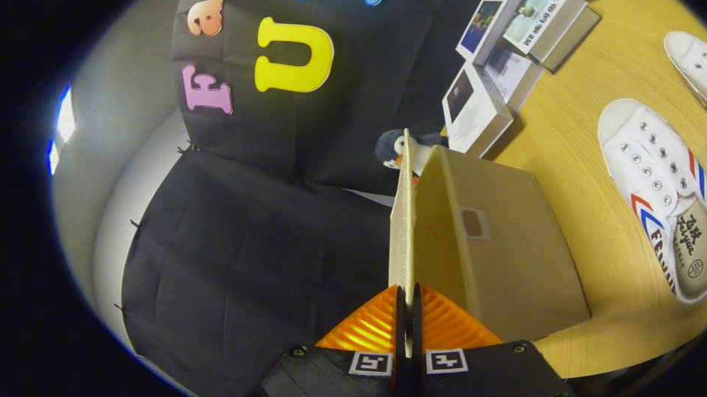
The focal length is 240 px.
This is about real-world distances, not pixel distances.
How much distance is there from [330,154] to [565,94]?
3.132 feet

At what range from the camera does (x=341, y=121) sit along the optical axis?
0.919 m

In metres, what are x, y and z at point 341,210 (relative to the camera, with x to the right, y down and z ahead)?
(-0.055, 0.064, 1.122)

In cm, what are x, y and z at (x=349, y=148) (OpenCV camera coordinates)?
(-2.3, -24.5, 103.0)

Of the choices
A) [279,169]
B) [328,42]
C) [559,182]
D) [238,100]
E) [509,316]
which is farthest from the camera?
[279,169]

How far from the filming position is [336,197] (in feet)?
3.805

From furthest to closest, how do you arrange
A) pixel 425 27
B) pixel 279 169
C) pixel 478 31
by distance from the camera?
pixel 279 169 > pixel 425 27 > pixel 478 31

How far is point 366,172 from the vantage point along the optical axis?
3.727 feet

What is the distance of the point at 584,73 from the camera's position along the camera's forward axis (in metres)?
0.174

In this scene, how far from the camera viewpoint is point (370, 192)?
4.113 feet

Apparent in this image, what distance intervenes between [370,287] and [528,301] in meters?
0.831

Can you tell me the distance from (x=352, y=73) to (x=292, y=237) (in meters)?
0.763

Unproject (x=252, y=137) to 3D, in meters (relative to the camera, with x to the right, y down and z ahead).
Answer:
(-0.500, -0.324, 1.079)

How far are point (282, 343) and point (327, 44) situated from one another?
3.913ft

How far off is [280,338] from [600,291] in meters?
0.944

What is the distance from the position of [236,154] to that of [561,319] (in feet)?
4.611

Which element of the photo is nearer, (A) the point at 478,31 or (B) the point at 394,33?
(A) the point at 478,31

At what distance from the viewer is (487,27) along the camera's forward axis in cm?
29.8

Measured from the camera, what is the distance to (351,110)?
86.6cm

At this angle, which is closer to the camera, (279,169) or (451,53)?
(451,53)

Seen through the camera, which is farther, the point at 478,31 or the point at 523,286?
the point at 478,31

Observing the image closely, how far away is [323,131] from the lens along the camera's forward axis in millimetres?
978

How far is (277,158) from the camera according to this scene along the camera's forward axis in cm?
117.1
